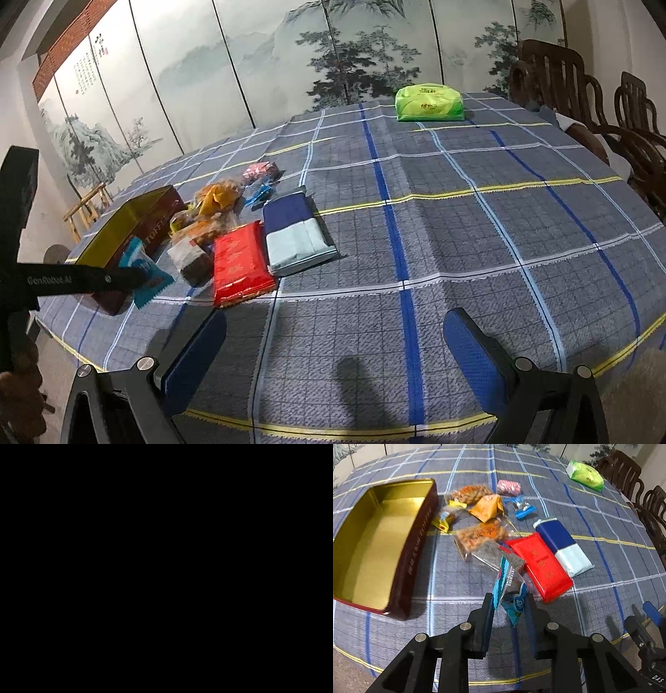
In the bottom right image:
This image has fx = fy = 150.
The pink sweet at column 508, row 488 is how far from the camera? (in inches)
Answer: 11.2 in
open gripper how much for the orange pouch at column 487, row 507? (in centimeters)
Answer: 5.7 cm
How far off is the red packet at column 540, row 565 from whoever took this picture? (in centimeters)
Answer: 21.4 cm
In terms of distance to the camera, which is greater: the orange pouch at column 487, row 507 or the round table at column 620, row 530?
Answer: the round table
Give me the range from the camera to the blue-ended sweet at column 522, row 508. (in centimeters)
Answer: 26.9 cm
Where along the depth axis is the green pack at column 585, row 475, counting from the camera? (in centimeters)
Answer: 41.4 cm
